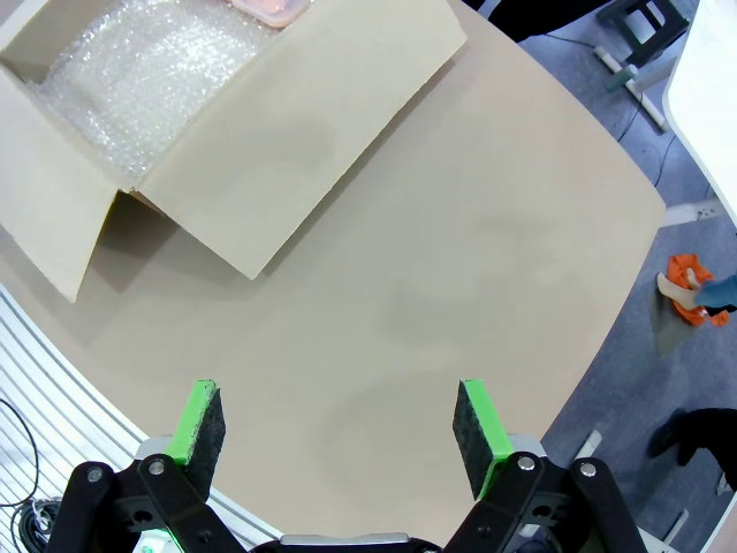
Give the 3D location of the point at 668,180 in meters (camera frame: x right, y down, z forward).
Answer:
(1.405, -0.491, 1.563)

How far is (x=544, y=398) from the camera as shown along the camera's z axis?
1.392 ft

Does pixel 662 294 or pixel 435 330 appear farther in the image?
pixel 662 294

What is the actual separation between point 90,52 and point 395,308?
44.2cm

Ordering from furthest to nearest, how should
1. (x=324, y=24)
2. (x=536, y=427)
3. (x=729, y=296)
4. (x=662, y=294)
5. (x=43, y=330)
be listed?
(x=662, y=294)
(x=729, y=296)
(x=536, y=427)
(x=43, y=330)
(x=324, y=24)

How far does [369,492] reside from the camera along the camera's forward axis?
0.389 metres

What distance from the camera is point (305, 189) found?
0.350 m

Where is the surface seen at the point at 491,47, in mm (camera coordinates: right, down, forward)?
(144, -281, 426)

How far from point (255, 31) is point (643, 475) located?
81.38 inches

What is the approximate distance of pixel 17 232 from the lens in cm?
27.9

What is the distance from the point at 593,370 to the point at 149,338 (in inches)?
59.63

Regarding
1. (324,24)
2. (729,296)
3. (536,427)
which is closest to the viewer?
(324,24)

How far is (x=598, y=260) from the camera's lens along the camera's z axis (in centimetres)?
44.1

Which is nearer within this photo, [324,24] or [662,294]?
[324,24]

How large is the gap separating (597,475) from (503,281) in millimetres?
349

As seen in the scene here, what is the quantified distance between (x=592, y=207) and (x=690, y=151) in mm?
291

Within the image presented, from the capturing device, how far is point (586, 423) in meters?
1.395

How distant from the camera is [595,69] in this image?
151.5 cm

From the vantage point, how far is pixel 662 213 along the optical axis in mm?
466

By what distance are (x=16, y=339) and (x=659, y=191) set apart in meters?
2.200

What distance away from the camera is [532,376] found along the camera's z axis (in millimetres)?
422

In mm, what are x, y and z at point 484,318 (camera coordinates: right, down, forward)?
(117, 34, 413)
